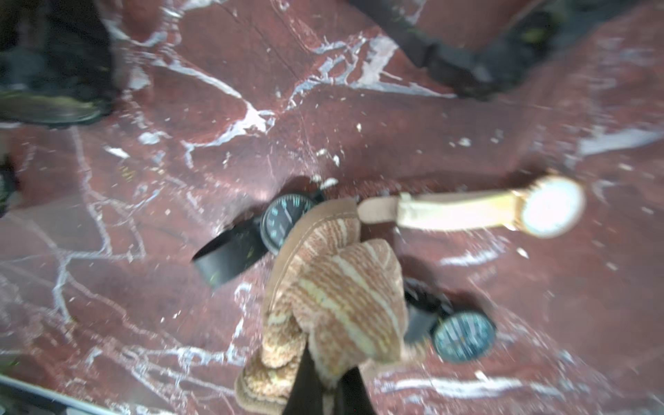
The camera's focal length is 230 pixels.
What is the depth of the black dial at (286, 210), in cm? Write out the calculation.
Actual size ≈ 3.5 cm
Endpoints: (263, 241), (300, 194)
Size in the image = sqrt((300 - 263)^2 + (241 - 194)^2) = 60 px
Depth = focal length * actual size / size in the image = 230 * 3.5 / 60 = 13.4 cm
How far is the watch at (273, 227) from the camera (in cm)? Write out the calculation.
Actual size ≈ 8.4 cm
Endpoints: (200, 274), (323, 196)
Size in the image = sqrt((323 - 200)^2 + (274 - 196)^2) = 146 px
Depth = focal length * actual size / size in the image = 230 * 8.4 / 146 = 13.2 cm
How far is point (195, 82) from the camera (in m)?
0.135
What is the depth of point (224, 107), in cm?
13.7
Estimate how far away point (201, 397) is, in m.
0.237
